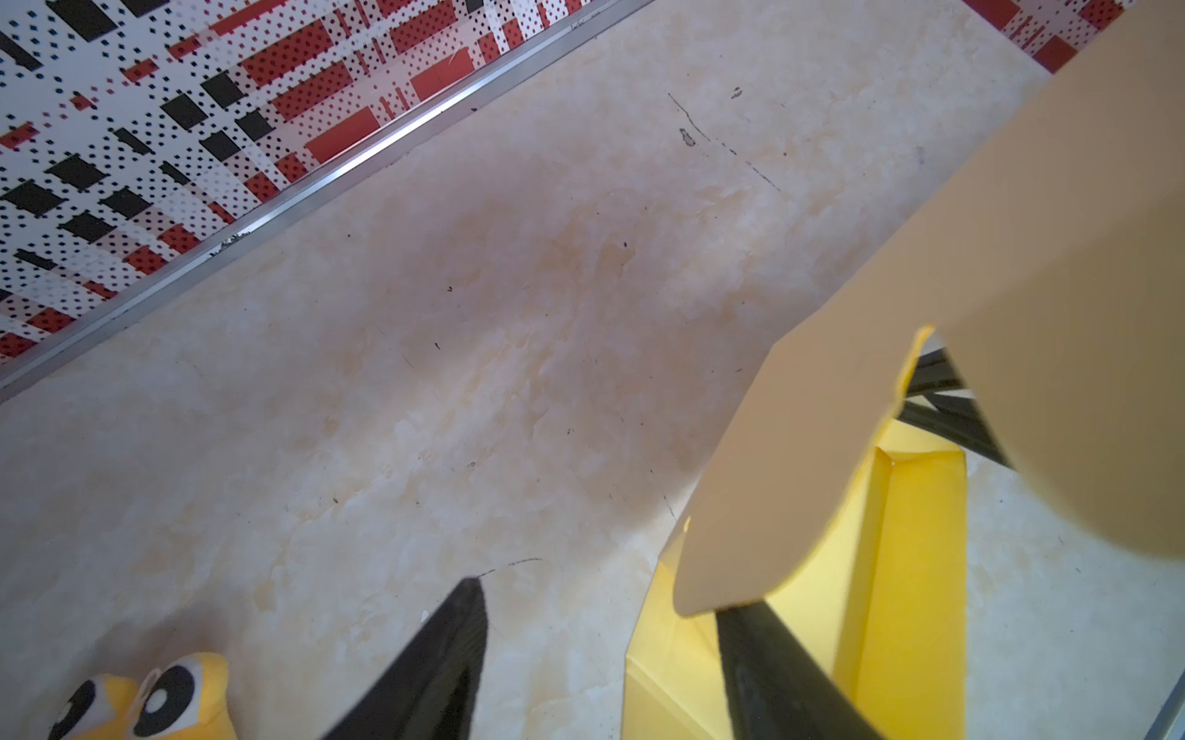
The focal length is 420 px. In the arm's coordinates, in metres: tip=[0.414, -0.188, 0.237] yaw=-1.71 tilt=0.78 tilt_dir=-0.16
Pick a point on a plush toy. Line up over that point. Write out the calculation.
Plush toy: at (174, 707)
Where the gripper would land: (592, 542)
Offset right in the picture: about -0.228 m
Offset up in the picture: about -0.073 m
Picture right, in the arm's axes = (cos(yaw), sin(yaw)) = (cos(-1.71), sin(-1.71)) = (-0.139, -0.990)
Picture up, in the arm's axes = (-sin(yaw), cos(yaw)) = (0.990, -0.139)
Move = offset right * picture right + offset up * picture up = -0.228 * (-0.139, -0.990) + (-0.073) * (0.990, -0.139) = (-0.041, 0.236) m
Goal = tip + move = (0.414, -0.188) + (-0.041, 0.236) = (0.373, 0.048) m
Distance to move = sqrt((-0.041)^2 + 0.236^2) = 0.240 m
Lined up to begin with (within 0.02 m)? 0.240 >= 0.02, so no
